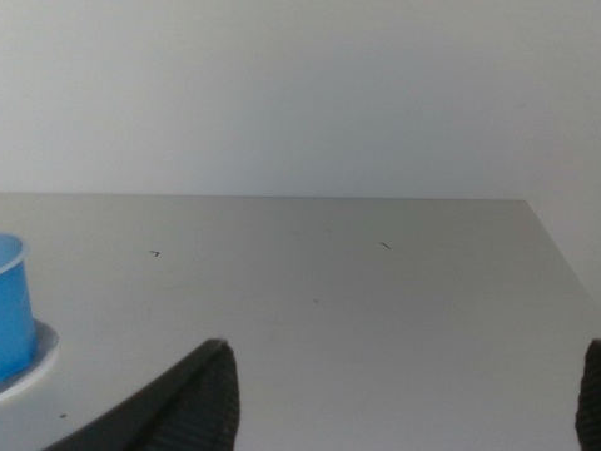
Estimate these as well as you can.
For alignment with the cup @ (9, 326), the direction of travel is left.
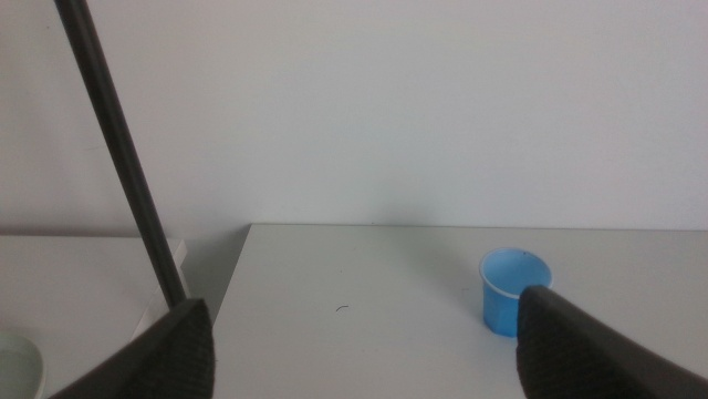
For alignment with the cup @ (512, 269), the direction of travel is right.
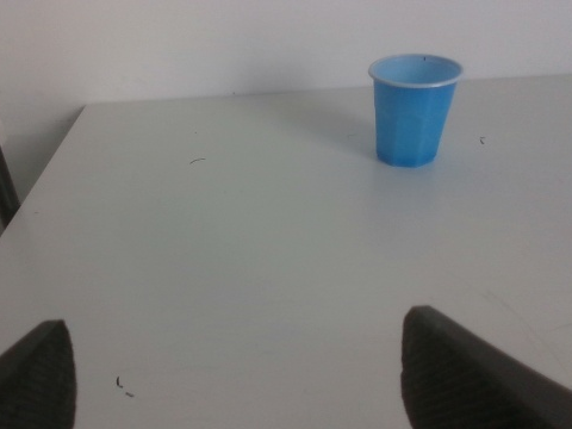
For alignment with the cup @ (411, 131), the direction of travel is right.
